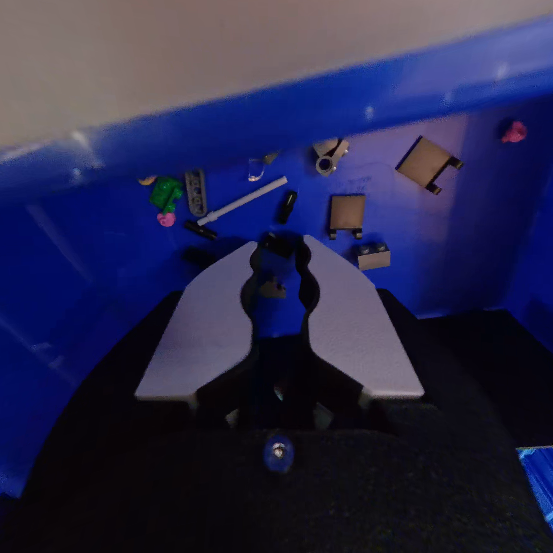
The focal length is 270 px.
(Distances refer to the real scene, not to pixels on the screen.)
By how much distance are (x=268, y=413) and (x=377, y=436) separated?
10.8cm

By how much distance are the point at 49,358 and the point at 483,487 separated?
0.110 m

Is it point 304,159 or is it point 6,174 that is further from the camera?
point 304,159

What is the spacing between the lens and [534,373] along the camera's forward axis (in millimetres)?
135

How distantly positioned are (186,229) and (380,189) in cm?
9.5

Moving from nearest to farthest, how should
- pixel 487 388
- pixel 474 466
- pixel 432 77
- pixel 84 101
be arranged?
1. pixel 432 77
2. pixel 474 466
3. pixel 84 101
4. pixel 487 388

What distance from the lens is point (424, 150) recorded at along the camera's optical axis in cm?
11.2

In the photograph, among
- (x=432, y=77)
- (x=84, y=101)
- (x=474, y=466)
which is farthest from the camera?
(x=84, y=101)

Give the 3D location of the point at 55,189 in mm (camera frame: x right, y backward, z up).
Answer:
(-30, -38, 12)

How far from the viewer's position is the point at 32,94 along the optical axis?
4.16 inches

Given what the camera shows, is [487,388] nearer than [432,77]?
No

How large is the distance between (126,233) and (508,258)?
203mm

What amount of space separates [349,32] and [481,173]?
0.083m

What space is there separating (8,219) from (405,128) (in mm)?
137

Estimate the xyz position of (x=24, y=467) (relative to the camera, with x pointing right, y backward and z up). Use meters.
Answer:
(-0.067, -0.077, -0.050)

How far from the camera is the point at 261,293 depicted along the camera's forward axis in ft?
0.520

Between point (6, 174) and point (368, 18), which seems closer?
point (6, 174)

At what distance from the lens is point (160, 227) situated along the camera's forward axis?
13.8cm

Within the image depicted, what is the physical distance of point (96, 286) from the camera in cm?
10.1

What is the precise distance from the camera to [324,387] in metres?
0.071

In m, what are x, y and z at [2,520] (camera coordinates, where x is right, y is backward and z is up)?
(-0.243, -0.263, -0.216)

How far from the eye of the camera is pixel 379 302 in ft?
0.289

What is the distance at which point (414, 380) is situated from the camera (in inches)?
2.60
